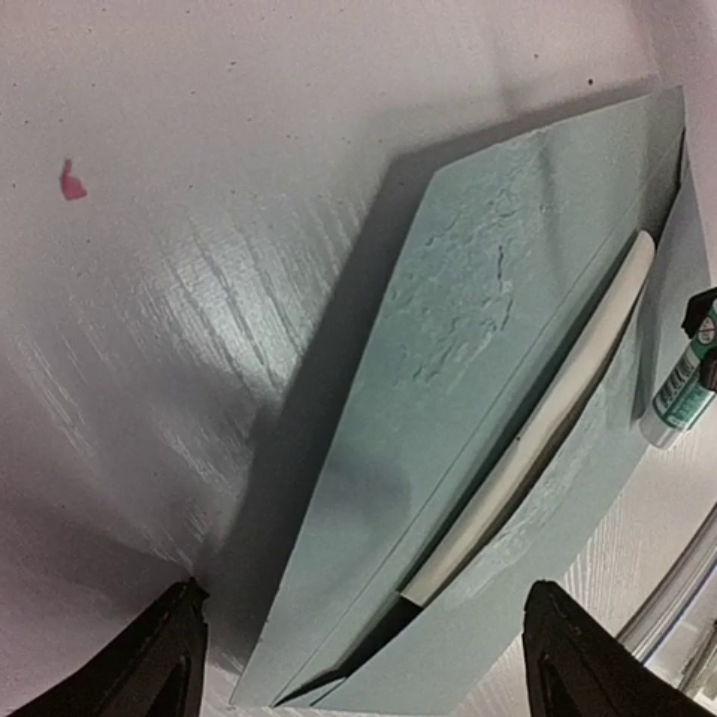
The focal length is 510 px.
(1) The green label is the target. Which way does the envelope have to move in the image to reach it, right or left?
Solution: right
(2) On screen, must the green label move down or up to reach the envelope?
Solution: up
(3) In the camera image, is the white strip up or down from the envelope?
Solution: down
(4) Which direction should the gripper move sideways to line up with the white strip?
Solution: right
